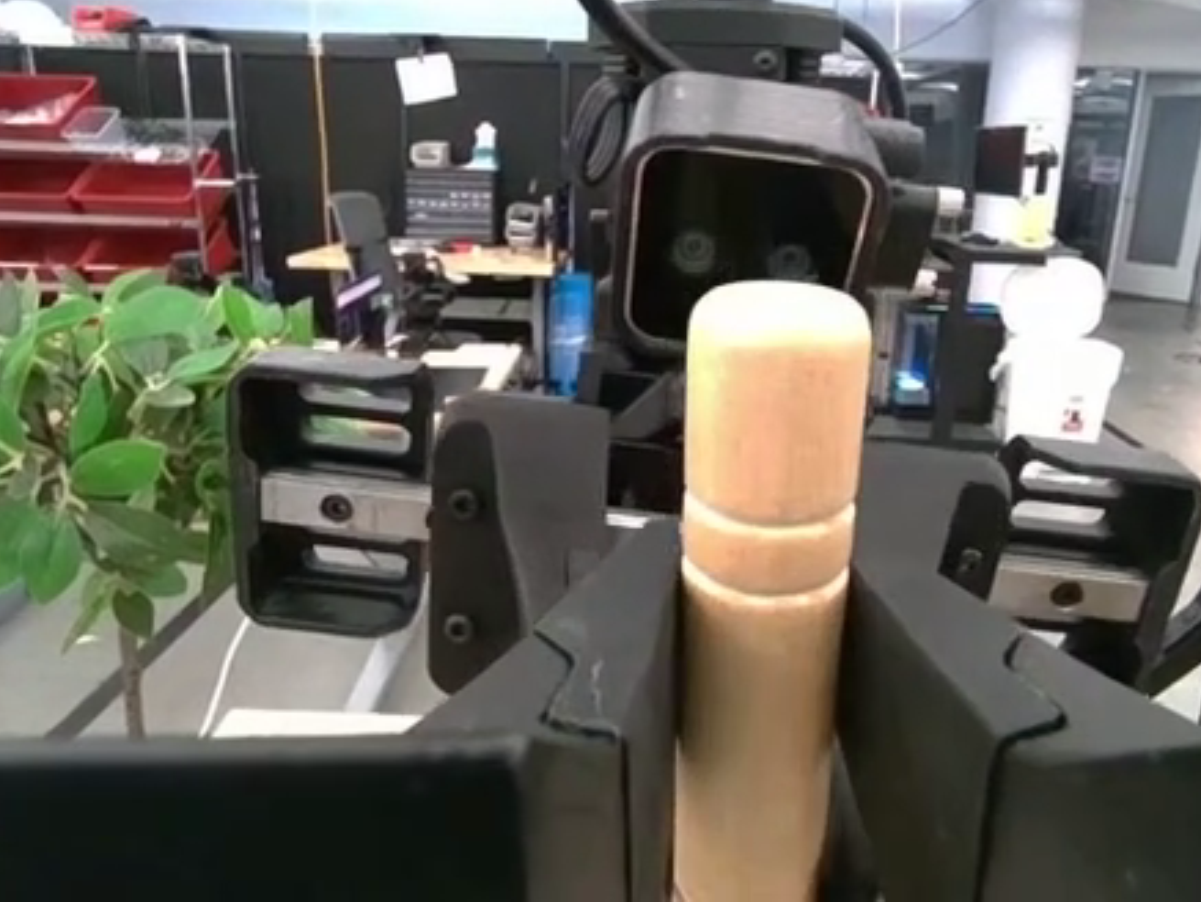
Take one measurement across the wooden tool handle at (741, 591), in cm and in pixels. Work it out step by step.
Actual span ≈ 1.6 cm
Endpoints: (684, 589), (844, 595)
Span in the image = √((844 - 684)² + (595 - 589)²) = 160 px
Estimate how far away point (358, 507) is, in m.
0.172
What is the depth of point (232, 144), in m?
4.518
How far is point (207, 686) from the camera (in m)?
2.253
